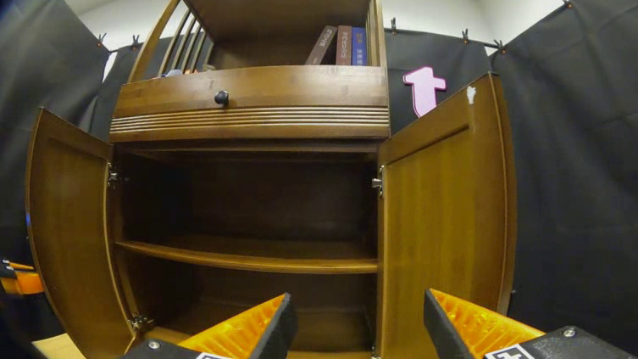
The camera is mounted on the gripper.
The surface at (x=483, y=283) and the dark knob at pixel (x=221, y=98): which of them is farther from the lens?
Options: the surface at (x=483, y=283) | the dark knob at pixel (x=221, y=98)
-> the dark knob at pixel (x=221, y=98)
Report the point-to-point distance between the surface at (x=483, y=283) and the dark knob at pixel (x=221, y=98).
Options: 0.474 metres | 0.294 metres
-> 0.474 metres
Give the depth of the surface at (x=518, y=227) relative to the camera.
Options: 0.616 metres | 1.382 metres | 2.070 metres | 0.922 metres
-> 0.922 metres
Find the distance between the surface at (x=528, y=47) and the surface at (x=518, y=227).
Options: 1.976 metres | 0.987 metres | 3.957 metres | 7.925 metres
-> 0.987 metres
